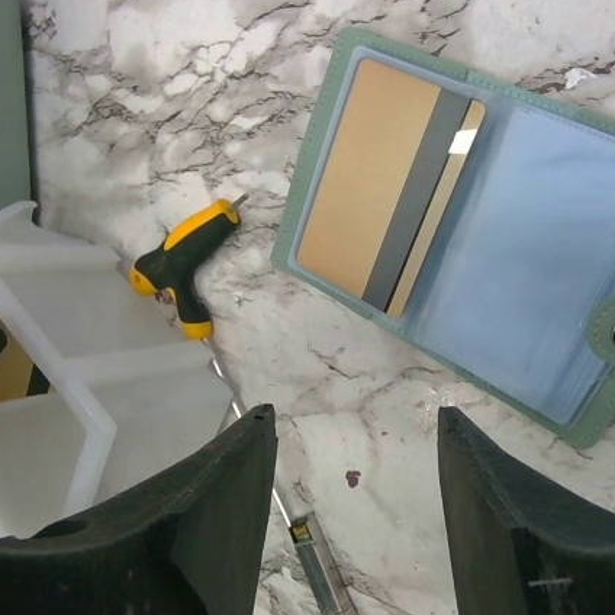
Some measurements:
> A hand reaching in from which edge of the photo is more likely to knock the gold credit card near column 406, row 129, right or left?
right
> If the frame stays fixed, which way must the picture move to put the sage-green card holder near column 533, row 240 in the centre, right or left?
left
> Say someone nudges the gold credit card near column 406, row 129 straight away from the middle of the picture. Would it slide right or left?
right
